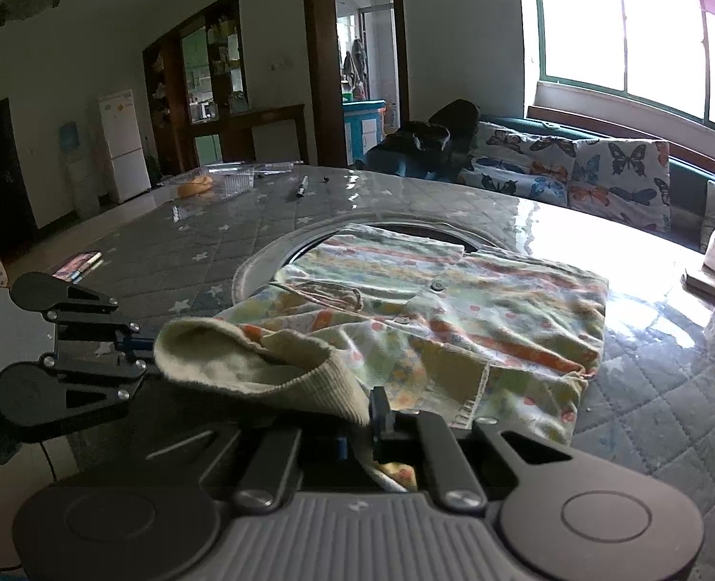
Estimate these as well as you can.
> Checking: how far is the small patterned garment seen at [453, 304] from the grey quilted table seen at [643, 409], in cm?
About 20 cm.
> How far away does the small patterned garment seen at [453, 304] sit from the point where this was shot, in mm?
Somewhere near 319 mm.
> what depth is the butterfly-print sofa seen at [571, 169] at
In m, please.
1.54 m or so.
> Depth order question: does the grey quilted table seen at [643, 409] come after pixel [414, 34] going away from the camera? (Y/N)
N
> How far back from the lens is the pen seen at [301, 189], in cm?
Roughly 64 cm from the viewpoint.
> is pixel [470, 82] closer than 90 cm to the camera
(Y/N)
N
